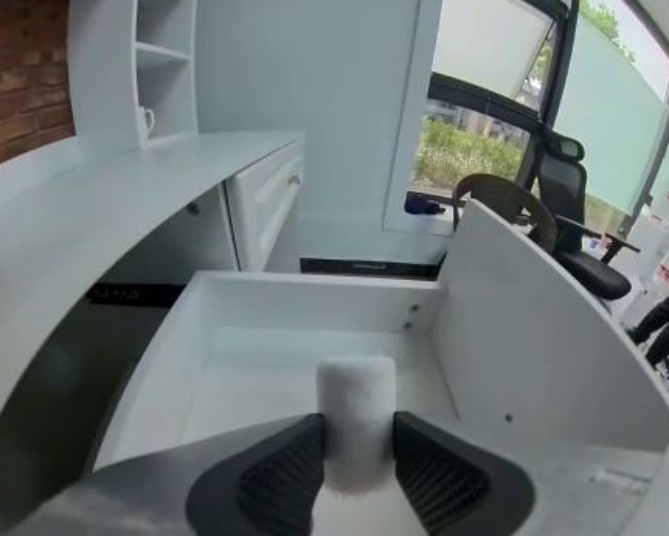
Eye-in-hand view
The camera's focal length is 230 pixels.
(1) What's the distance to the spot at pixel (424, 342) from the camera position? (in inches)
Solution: That's 11.5in.
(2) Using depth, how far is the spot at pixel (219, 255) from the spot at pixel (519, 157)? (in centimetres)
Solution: 186.1cm or so.
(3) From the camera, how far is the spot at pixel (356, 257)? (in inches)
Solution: The camera is 50.8in from the spot at pixel (356, 257).
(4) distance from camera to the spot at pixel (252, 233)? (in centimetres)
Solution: The depth is 26.8cm.
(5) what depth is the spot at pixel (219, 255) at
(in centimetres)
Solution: The spot at pixel (219, 255) sits about 24.2cm away.
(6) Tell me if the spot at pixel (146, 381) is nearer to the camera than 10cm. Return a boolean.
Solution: False
